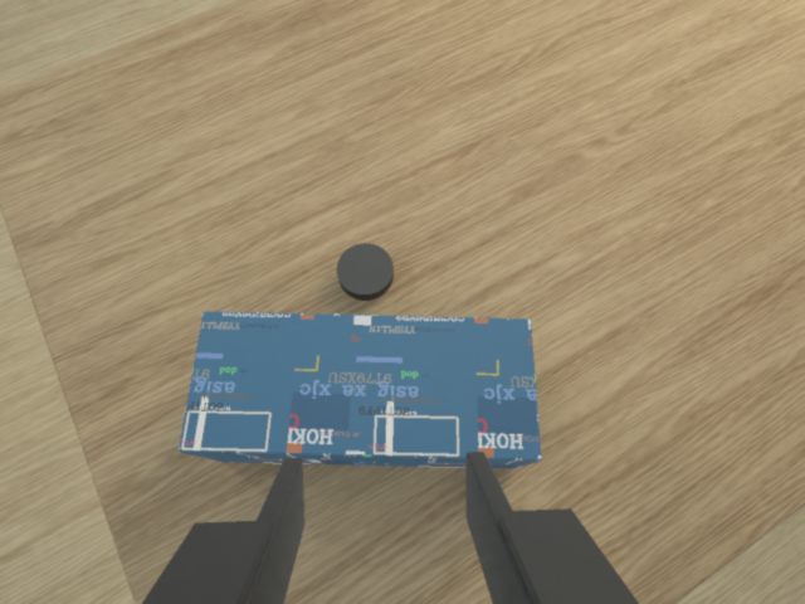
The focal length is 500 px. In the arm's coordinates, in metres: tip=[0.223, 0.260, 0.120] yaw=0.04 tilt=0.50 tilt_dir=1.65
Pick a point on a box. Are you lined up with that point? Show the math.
Box: at (362, 390)
Spot straight below the gripper: (392, 495)
Gap right in the picture ≈ -0.012 m
Gap up in the picture ≈ 0.049 m
Picture right, in the arm's axes = (cos(yaw), sin(yaw)) = (cos(0.04), sin(0.04)) = (0.999, 0.040)
Picture up, in the arm's axes = (-sin(yaw), cos(yaw)) = (-0.040, 0.999)
Move = gap right · picture right + gap up · picture up = -0.012 · (0.999, 0.040) + 0.049 · (-0.040, 0.999) = (-0.014, 0.048) m
Goal = tip + move = (0.223, 0.260) + (-0.014, 0.048) = (0.209, 0.308) m
Distance to move = √((-0.014)² + 0.048²) = 0.050 m
Lined up (within 0.02 m)? 0.050 ≥ 0.02, so no
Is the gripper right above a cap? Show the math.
Cap: at (365, 272)
Spot straight below the gripper: (392, 495)
Gap right in the picture ≈ -0.014 m
Gap up in the picture ≈ 0.138 m
Picture right, in the arm's axes = (cos(yaw), sin(yaw)) = (cos(0.04), sin(0.04)) = (0.999, 0.040)
Picture up, in the arm's axes = (-sin(yaw), cos(yaw)) = (-0.040, 0.999)
Move = gap right · picture right + gap up · picture up = -0.014 · (0.999, 0.040) + 0.138 · (-0.040, 0.999) = (-0.020, 0.137) m
Goal = tip + move = (0.223, 0.260) + (-0.020, 0.137) = (0.203, 0.397) m
Distance to move = √((-0.020)² + 0.137²) = 0.138 m
Lined up (within 0.02 m)? 0.138 ≥ 0.02, so no
